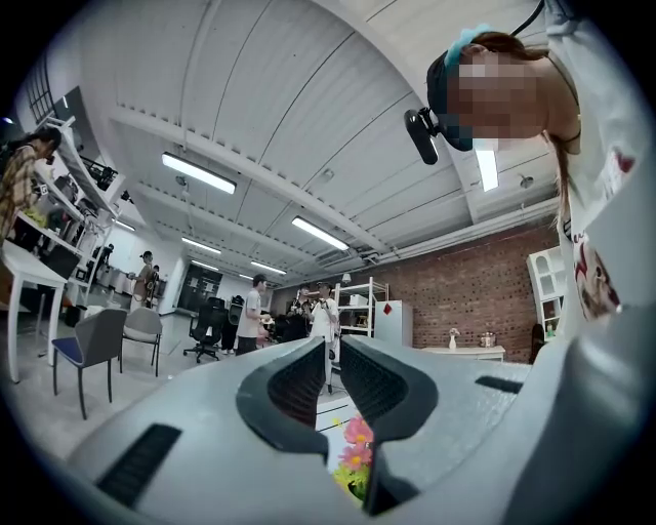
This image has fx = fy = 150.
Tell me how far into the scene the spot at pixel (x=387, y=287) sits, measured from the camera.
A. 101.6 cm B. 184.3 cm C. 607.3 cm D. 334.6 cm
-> D
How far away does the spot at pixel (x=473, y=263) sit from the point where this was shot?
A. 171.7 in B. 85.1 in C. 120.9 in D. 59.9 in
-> B
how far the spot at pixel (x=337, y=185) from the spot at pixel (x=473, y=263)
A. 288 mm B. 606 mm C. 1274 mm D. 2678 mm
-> D
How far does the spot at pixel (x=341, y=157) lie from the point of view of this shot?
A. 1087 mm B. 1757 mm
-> B
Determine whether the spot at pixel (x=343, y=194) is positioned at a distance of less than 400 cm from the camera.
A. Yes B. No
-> A
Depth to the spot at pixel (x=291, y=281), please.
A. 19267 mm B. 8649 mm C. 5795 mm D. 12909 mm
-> C
